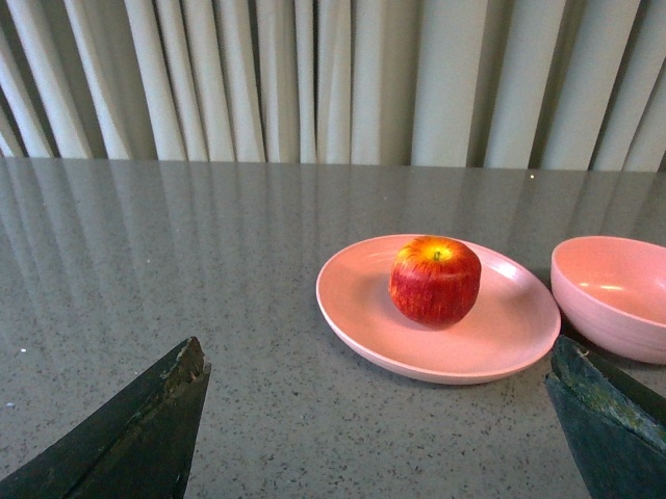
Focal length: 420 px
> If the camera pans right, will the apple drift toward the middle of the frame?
yes
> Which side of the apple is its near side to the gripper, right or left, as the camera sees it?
left
